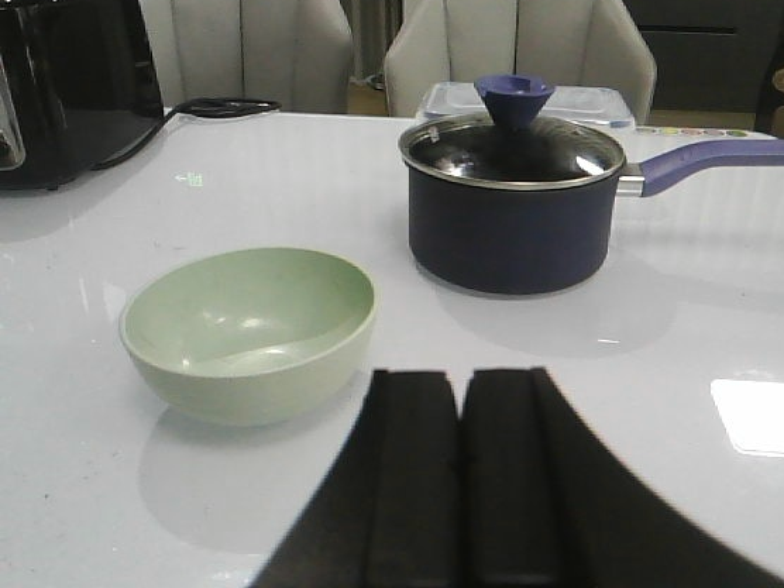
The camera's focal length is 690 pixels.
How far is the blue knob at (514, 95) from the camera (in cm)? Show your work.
True span ≈ 4.3 cm
Edges: (514, 75), (514, 130)
Span in pixels = 130 - 75 = 55 px
Distance from the camera = focal length × true span / span in pixels = 690 × 4.3 / 55 = 53.9 cm
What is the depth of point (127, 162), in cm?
73.6
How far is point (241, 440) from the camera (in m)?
0.367
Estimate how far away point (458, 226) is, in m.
0.484
